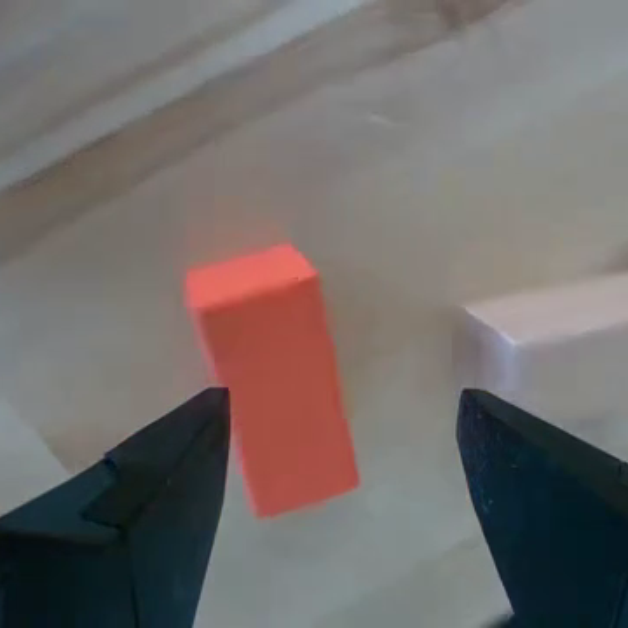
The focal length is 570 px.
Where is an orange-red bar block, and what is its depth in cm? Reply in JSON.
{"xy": [271, 377], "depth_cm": 13.0}
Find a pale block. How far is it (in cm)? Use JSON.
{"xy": [578, 332], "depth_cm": 14.4}
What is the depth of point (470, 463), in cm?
10.1
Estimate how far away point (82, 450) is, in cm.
15.5
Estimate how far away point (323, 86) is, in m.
0.134
